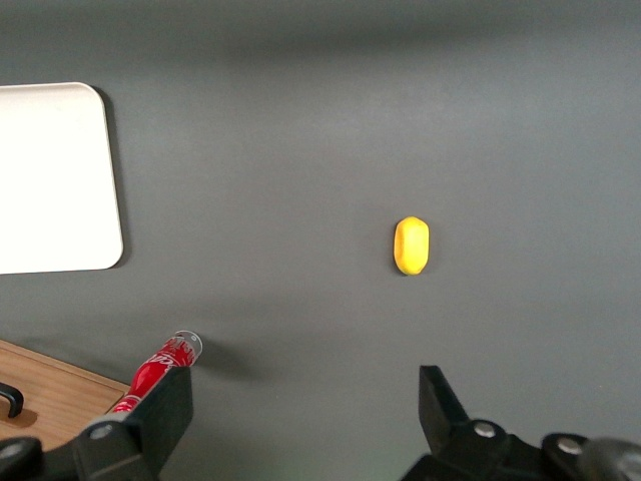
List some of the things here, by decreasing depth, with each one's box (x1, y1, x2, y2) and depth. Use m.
1. white tray: [0, 82, 122, 274]; 0.567 m
2. red coca-cola bottle: [112, 331, 202, 413]; 0.563 m
3. wooden drawer: [0, 341, 128, 451]; 0.559 m
4. yellow oval object: [394, 216, 430, 275]; 0.542 m

